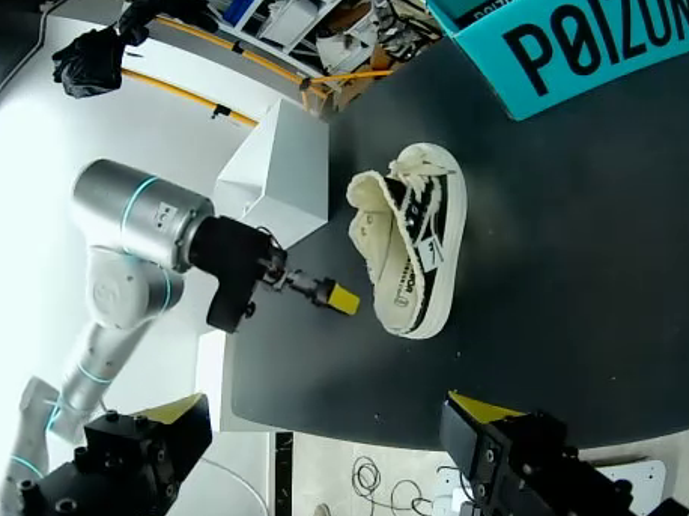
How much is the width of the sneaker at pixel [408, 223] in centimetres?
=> 12.9 centimetres
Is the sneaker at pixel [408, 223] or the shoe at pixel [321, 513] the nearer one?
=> the sneaker
